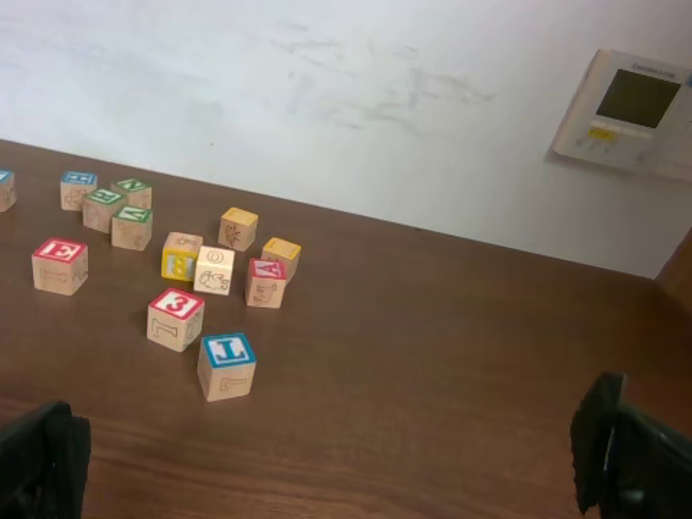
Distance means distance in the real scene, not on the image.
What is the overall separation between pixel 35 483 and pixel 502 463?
0.318 metres

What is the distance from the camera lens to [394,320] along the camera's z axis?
444 mm

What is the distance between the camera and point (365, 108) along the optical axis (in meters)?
0.569

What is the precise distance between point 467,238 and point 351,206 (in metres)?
0.171

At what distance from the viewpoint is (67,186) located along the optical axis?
0.441 meters

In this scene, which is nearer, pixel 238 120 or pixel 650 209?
pixel 238 120

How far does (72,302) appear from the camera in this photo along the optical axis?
34.4 centimetres

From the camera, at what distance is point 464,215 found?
0.651 m

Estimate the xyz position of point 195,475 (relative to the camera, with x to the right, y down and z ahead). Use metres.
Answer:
(-0.085, 0.121, 0.256)

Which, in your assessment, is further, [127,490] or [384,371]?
[384,371]

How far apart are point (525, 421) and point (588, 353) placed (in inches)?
6.25

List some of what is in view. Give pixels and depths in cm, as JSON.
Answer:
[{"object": "white wall", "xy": [283, 87], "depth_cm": 54.8}]

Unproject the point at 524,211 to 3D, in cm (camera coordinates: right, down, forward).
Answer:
(24.0, -6.6, 65.4)

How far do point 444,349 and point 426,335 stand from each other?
22 millimetres

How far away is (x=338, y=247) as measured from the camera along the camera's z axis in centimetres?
54.1

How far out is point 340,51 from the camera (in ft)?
1.752

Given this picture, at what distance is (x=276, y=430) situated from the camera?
0.982 ft

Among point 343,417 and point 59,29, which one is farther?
point 59,29
